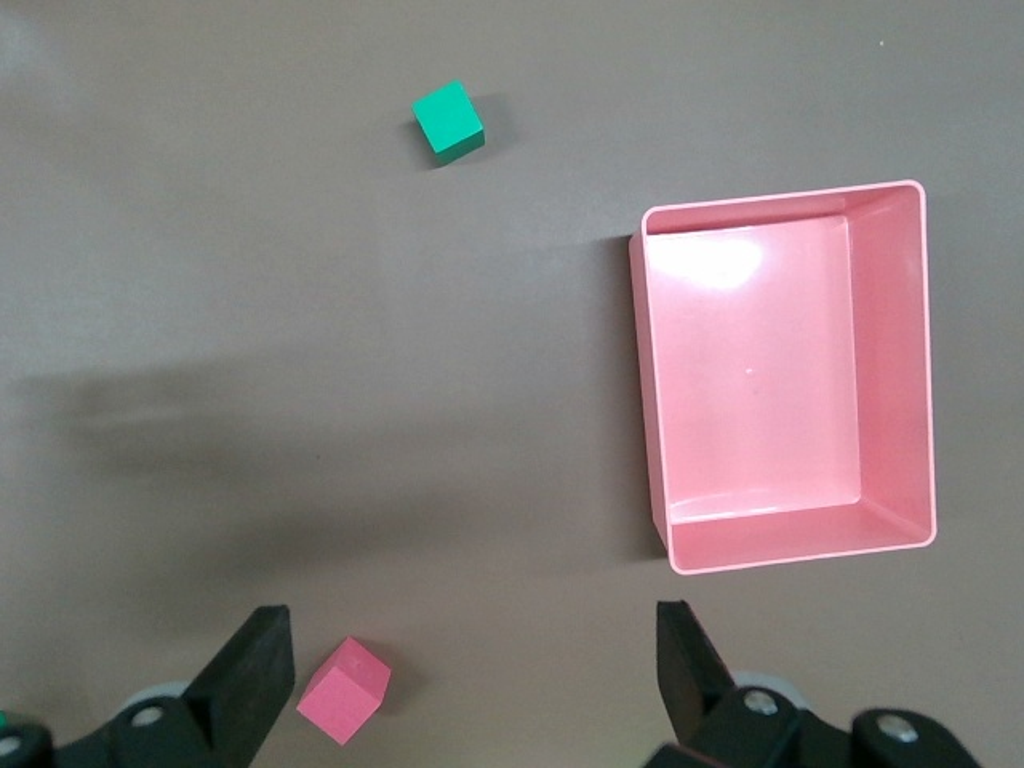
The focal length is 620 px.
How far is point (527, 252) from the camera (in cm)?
61.1
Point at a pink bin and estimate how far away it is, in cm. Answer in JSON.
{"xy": [784, 303], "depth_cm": 62.0}
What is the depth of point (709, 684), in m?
0.114
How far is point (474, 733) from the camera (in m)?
0.670
